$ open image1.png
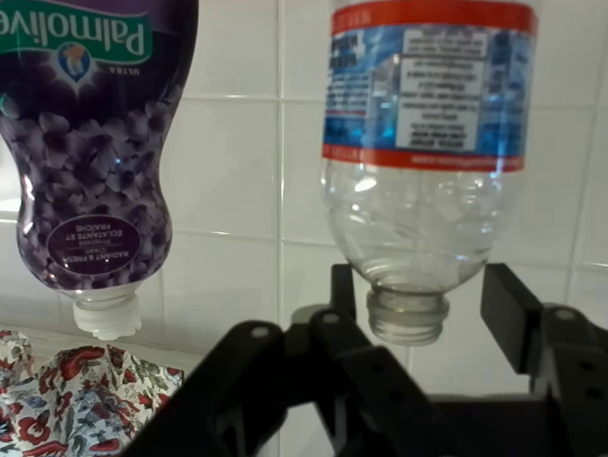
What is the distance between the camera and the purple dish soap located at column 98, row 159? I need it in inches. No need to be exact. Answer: about 8in
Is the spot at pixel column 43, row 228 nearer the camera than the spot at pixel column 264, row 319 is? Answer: yes
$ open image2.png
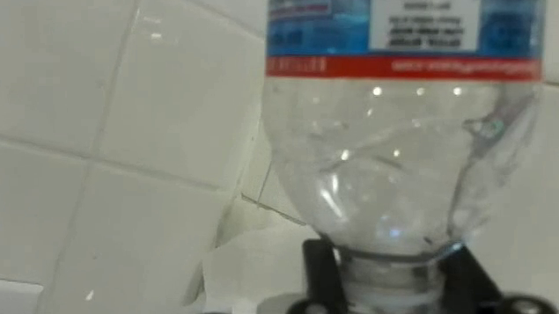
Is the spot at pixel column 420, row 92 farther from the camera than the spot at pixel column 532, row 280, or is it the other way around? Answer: the spot at pixel column 532, row 280
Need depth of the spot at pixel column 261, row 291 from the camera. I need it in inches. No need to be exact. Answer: about 15in
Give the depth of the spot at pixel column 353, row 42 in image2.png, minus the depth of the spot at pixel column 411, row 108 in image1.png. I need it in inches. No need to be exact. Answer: 1in
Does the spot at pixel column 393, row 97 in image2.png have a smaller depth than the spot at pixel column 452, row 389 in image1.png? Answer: yes
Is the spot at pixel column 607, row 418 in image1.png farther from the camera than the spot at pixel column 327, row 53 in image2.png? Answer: no
